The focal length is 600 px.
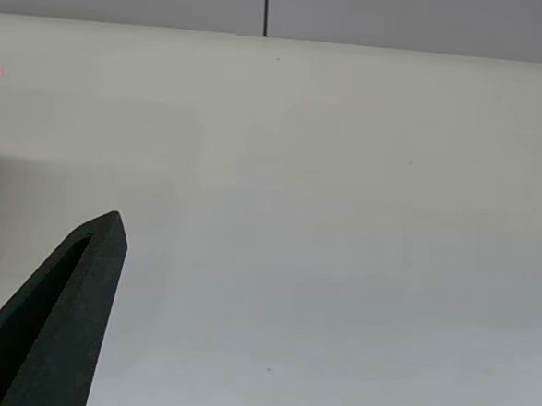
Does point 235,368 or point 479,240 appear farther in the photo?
point 479,240

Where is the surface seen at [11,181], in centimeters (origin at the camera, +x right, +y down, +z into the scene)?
(-20.4, -1.6, 48.2)

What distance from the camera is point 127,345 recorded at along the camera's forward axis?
351 mm

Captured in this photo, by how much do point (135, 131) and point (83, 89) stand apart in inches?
3.91

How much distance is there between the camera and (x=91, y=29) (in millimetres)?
728

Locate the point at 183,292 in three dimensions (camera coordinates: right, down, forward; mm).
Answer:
(-56, 58, 388)

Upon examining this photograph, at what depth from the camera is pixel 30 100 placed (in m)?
0.587

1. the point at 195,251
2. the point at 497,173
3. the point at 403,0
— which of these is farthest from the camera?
the point at 403,0

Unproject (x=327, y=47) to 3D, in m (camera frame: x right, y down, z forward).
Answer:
(0.068, -0.183, 0.722)

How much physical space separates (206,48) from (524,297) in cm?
46.2

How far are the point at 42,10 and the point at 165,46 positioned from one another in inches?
6.56

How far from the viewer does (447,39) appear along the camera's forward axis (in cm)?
71.1

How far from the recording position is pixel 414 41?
2.355 feet

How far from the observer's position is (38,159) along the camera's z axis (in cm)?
50.7

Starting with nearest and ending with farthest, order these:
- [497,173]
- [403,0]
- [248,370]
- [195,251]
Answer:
1. [248,370]
2. [195,251]
3. [497,173]
4. [403,0]

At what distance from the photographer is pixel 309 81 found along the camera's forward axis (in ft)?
2.113

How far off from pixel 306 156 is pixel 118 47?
0.295 meters

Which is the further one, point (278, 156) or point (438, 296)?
point (278, 156)

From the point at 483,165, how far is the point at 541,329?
194 millimetres

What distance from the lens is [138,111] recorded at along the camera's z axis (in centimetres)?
58.0

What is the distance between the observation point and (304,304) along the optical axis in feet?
1.253

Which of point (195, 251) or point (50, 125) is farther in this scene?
point (50, 125)

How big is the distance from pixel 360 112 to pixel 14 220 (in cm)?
33.2
